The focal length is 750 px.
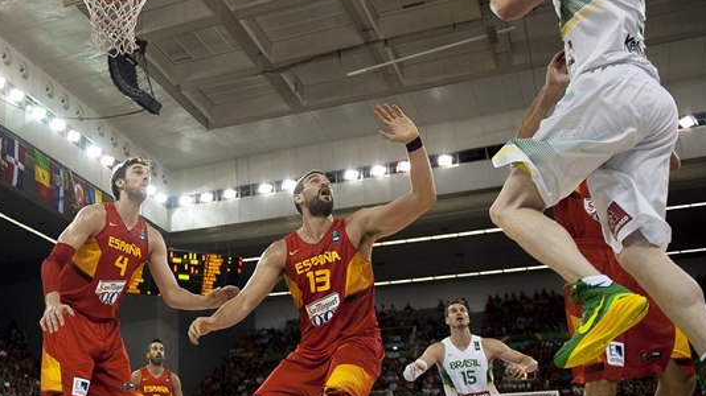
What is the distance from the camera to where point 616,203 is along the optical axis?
117 inches

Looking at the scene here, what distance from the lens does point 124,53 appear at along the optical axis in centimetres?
1339

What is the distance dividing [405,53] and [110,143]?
9.49m

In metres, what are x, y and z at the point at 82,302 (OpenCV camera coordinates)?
(-2.07, 0.80, 5.70)

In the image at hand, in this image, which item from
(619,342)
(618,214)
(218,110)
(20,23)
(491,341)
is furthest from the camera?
(218,110)

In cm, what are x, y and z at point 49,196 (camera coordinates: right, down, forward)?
(-759, -5, 1859)

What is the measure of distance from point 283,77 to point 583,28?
1661cm

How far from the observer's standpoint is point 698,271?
94.1ft

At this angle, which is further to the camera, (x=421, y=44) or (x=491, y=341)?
(x=421, y=44)

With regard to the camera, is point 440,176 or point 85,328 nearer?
point 85,328

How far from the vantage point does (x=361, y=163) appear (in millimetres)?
23838

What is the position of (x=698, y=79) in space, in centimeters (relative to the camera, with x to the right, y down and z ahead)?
(994, -340, 2151)

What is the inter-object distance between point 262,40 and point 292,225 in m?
7.25

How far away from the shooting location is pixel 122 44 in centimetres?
1201

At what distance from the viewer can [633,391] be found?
2125 cm

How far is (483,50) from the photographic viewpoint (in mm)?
18670

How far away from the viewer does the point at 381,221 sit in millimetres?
5211

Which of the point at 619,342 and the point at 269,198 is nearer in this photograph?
the point at 619,342

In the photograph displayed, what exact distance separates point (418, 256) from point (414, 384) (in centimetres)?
484

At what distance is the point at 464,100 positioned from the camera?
72.5 ft

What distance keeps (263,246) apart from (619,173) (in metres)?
23.1

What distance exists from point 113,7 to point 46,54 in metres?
8.17

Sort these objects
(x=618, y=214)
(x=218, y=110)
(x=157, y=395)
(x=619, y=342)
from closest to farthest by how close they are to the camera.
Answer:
(x=618, y=214)
(x=619, y=342)
(x=157, y=395)
(x=218, y=110)
